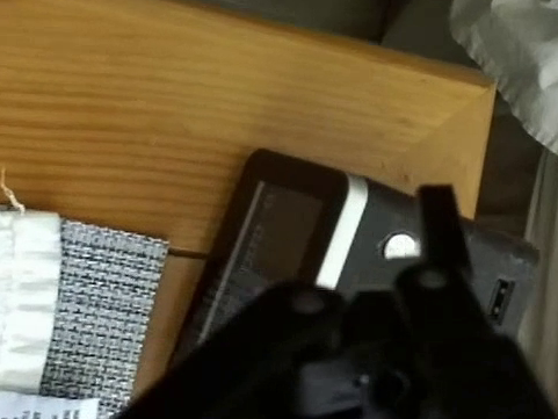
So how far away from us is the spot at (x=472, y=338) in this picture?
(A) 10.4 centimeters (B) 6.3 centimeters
(A) 10.4 centimeters

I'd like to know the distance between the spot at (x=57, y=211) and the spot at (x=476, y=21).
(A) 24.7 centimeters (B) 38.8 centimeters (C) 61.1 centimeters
(B) 38.8 centimeters

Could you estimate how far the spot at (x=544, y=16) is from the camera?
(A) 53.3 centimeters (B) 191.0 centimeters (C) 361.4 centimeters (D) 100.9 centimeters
(A) 53.3 centimeters

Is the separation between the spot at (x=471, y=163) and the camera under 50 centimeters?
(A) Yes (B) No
(A) Yes

